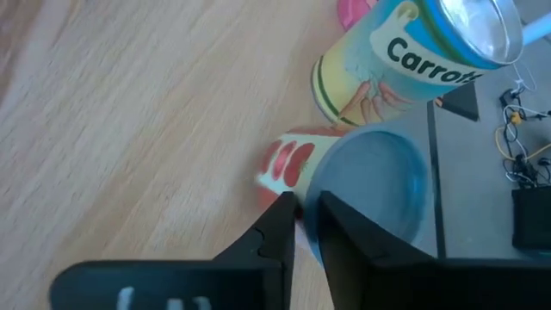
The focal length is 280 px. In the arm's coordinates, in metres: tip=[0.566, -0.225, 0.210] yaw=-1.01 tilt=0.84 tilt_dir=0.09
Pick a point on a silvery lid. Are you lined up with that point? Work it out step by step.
Silvery lid: at (485, 20)
Spot straight below the gripper: (258, 221)
Offset right in the image ~ 0.063 m
Offset up in the image ~ 0.079 m
Image right, in the arm's axes = (cos(yaw), sin(yaw)) = (cos(-1.01), sin(-1.01)) = (0.532, -0.847)
Image up, in the arm's axes = (-sin(yaw), cos(yaw)) = (0.847, 0.532)
Move = offset right * image right + offset up * image up = 0.063 * (0.532, -0.847) + 0.079 * (0.847, 0.532) = (0.100, -0.011) m
Goal = tip + move = (0.566, -0.225) + (0.100, -0.011) = (0.666, -0.236) m
Length of the move = sqrt(0.100**2 + (-0.011)**2) = 0.101 m
Lined up (within 0.02 m)? 0.101 >= 0.02, so no
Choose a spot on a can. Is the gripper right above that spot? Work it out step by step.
Can: at (424, 46)
Spot straight below the gripper: (258, 221)
Offset right in the image ~ 0.046 m
Offset up in the image ~ 0.074 m
Image right, in the arm's axes = (cos(yaw), sin(yaw)) = (cos(-1.01), sin(-1.01)) = (0.532, -0.847)
Image up, in the arm's axes = (-sin(yaw), cos(yaw)) = (0.847, 0.532)
Move = offset right * image right + offset up * image up = 0.046 * (0.532, -0.847) + 0.074 * (0.847, 0.532) = (0.087, 0.000) m
Goal = tip + move = (0.566, -0.225) + (0.087, 0.000) = (0.653, -0.225) m
Length of the move = sqrt(0.087**2 + 0.000**2) = 0.087 m
Lined up (within 0.02 m)? 0.087 >= 0.02, so no
